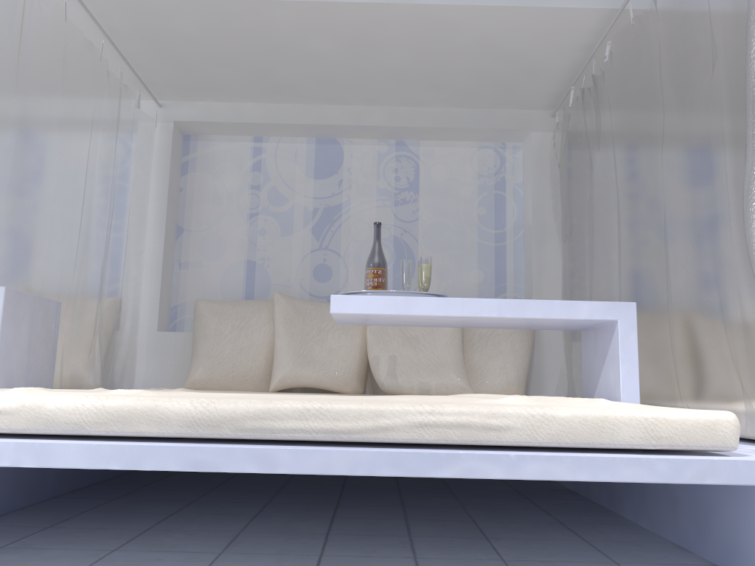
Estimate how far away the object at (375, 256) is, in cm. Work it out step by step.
Opposite edges: (375, 221), (375, 290)
Actual size ≈ 26.4 cm
Size in the image = 290 - 221 = 69 px
Focal length ≈ 650 px
Distance = focal length × actual size / size in the image = 650 × 26.4 / 69 = 248.7 cm
